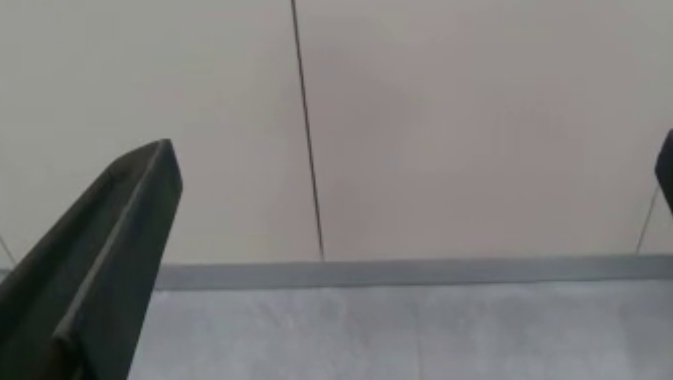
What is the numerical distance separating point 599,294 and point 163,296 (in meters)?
0.647

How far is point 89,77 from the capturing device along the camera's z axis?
68.8cm

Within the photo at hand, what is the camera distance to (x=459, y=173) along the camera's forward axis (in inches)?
30.23

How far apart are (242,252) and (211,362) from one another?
161 mm

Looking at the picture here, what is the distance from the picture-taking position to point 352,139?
0.737 m

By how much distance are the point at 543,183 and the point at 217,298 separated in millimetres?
503

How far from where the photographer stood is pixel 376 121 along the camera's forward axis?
71.9cm

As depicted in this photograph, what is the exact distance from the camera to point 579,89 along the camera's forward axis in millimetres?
685

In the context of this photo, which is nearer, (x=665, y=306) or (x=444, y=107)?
(x=444, y=107)

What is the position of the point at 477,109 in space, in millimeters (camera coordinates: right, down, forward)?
(154, -89, 706)

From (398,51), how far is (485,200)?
23.6 centimetres

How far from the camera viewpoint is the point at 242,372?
876mm

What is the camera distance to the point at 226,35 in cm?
65.4

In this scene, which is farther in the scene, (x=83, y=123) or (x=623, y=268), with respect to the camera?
(x=623, y=268)

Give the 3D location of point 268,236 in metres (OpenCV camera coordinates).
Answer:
(-0.088, 0.059, 0.843)

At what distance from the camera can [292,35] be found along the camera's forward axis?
2.141 ft

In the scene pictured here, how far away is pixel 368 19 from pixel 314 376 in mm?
477

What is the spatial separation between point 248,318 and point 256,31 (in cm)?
45.6

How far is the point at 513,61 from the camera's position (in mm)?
665

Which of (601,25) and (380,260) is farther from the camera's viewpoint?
(380,260)

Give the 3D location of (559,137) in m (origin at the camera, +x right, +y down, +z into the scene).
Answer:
(0.254, -0.060, 0.727)
